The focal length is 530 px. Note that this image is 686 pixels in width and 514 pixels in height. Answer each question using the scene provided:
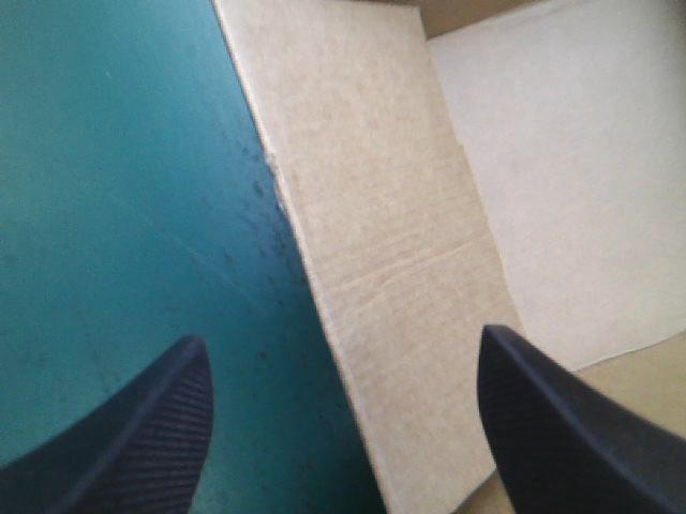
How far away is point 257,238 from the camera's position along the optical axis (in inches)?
10.72

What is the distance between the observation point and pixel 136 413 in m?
0.09

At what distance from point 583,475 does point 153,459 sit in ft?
0.21

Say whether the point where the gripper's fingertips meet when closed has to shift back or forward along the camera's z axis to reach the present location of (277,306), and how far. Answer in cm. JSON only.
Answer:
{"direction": "forward", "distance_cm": 15.1}

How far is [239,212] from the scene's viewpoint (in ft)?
0.90

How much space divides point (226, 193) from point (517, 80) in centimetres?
16.0

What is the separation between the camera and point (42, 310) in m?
0.27

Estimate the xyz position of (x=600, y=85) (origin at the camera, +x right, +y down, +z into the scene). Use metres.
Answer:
(0.134, -0.075, 0.274)

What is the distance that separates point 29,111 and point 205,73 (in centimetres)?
9.2

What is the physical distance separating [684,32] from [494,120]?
0.11m

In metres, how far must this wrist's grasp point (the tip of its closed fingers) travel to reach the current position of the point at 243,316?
0.16

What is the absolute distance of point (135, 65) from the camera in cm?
27.4

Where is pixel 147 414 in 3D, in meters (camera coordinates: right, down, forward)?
(-0.030, 0.029, 0.085)

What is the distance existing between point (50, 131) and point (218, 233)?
0.329 ft

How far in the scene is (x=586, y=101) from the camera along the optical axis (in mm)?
274

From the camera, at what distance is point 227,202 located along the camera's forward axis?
0.895ft

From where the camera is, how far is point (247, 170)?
27.3 centimetres

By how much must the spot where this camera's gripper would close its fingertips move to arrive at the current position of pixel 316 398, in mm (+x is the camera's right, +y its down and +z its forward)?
(-13, 54, 149)

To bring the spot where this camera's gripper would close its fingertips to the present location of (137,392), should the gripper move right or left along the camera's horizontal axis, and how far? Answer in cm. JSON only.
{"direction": "left", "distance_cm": 3.6}

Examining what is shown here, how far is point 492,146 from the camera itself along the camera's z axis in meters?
0.27

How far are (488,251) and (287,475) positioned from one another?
15.4 centimetres

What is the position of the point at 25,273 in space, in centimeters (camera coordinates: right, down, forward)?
(-16.0, 2.2, 27.3)
